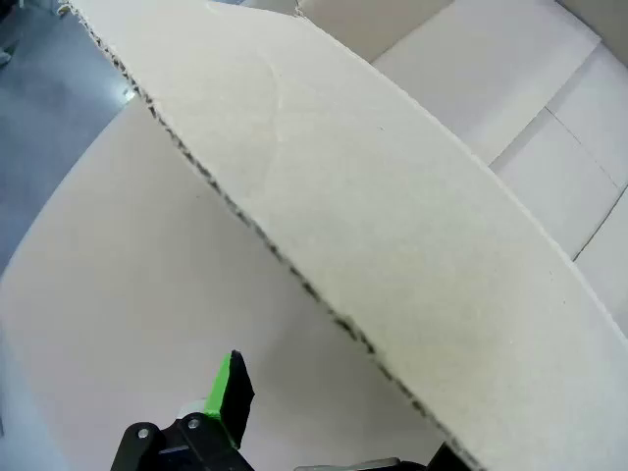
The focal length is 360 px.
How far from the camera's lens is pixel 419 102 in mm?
248

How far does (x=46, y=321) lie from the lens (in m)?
0.308

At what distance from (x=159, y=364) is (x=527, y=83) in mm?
386

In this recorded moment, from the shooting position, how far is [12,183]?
62.60 inches

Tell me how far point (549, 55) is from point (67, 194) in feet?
1.619

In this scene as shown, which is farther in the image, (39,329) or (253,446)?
(39,329)

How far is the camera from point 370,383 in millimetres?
234

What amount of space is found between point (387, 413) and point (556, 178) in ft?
0.705

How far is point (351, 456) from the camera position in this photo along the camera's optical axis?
22.9 cm

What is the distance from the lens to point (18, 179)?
157.9cm

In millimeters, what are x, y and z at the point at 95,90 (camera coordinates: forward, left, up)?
(1513, 1144, 789)

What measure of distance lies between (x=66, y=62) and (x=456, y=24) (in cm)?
236.5

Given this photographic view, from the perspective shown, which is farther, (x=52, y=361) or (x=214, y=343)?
(x=52, y=361)

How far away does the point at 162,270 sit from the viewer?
0.917 ft

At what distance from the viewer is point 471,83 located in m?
0.242

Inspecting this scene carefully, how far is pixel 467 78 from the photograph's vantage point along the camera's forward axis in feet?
0.798

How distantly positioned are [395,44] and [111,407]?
41.7 cm

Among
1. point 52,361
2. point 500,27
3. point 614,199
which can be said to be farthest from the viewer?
point 52,361

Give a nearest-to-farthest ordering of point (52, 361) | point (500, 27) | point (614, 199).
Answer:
point (614, 199)
point (500, 27)
point (52, 361)

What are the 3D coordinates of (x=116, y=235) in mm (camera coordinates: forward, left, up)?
(295, 182, 5)

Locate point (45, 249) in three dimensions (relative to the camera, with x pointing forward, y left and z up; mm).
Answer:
(319, 299, -11)

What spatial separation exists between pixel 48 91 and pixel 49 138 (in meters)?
0.403
